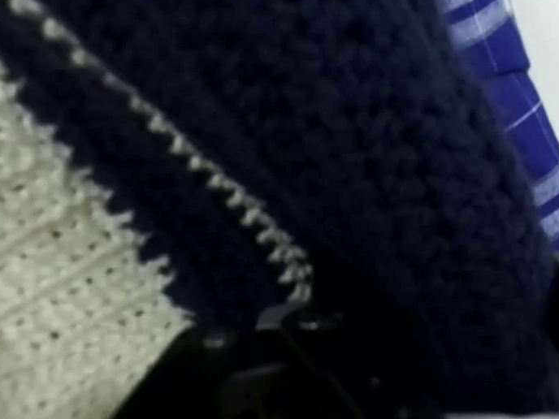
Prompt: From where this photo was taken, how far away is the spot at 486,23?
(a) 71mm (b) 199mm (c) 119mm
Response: (b)

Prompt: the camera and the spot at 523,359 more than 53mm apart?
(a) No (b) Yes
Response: (b)

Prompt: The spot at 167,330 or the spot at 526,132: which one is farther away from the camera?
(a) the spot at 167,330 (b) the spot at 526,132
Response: (b)

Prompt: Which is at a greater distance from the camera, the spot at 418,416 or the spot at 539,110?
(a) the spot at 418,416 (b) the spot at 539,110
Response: (b)

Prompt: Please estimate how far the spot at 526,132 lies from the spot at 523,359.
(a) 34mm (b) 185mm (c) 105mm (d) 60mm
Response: (c)

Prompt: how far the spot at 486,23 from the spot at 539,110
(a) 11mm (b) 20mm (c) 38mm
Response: (c)

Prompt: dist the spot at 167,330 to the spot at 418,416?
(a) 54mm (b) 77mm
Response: (b)

